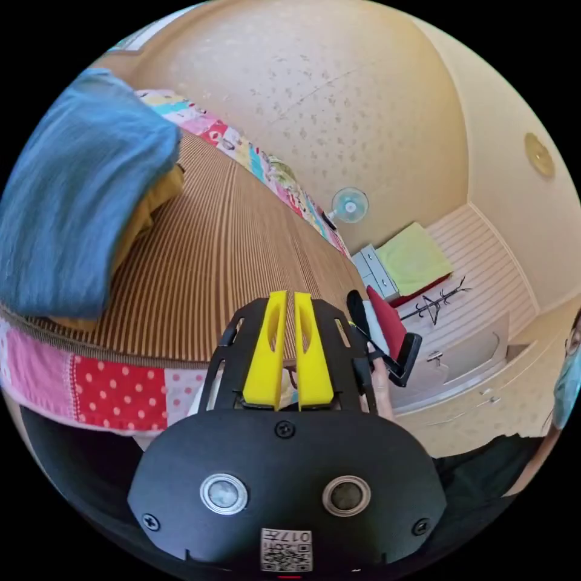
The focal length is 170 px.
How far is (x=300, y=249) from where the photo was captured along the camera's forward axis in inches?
33.90

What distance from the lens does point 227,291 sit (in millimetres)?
379

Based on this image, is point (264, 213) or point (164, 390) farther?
point (264, 213)

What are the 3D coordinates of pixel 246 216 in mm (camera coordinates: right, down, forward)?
(-179, -309, 605)

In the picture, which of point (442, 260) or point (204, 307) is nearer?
point (204, 307)

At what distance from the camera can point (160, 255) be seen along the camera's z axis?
276 millimetres

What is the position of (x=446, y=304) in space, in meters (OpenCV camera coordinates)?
(2.706, 0.142, 2.299)

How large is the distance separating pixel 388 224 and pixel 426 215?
923mm

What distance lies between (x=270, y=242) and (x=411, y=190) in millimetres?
2815

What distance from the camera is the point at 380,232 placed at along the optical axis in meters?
2.769

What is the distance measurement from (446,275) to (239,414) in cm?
345.0

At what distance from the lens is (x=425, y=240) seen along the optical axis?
2.432 meters

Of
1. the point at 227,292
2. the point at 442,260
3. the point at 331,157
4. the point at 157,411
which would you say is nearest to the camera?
the point at 157,411

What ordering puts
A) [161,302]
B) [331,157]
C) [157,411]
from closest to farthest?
[157,411] → [161,302] → [331,157]

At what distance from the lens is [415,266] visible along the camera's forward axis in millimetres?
2509

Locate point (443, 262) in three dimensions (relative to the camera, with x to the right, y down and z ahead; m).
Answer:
(2.553, -0.582, 2.207)

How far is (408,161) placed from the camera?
158.5cm

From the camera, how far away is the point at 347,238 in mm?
2788

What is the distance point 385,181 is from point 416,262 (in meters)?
1.477

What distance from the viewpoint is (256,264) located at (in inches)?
20.29

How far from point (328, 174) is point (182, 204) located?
80.42 inches

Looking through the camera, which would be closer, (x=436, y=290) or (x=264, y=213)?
(x=264, y=213)

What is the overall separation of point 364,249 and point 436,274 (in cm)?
137.5
